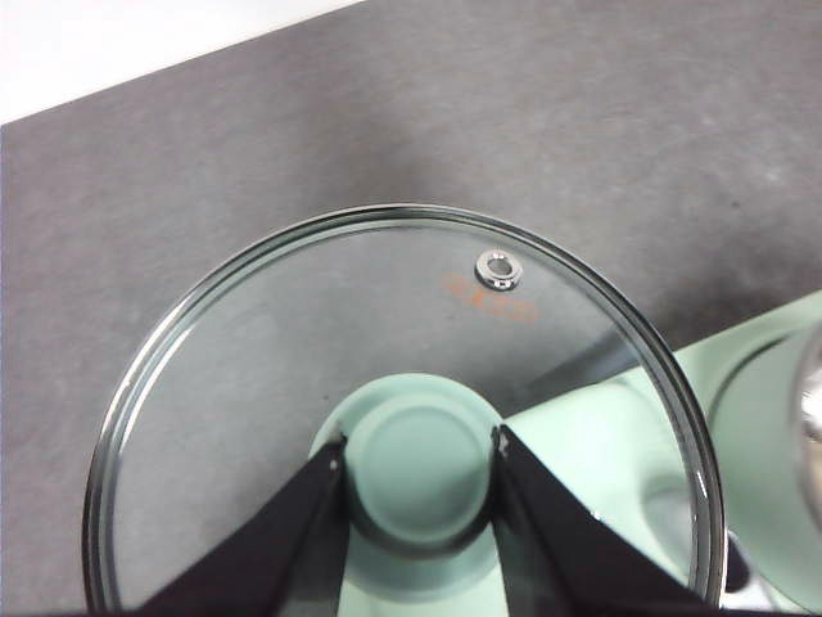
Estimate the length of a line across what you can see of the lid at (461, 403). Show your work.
Actual span ~ 15.3 cm
Opposite edges: (110, 408), (694, 401)
Apparent span = sqrt((694 - 110)**2 + (408 - 401)**2) = 584 px
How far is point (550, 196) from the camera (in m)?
0.433
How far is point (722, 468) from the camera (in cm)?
30.9
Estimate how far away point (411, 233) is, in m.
0.174
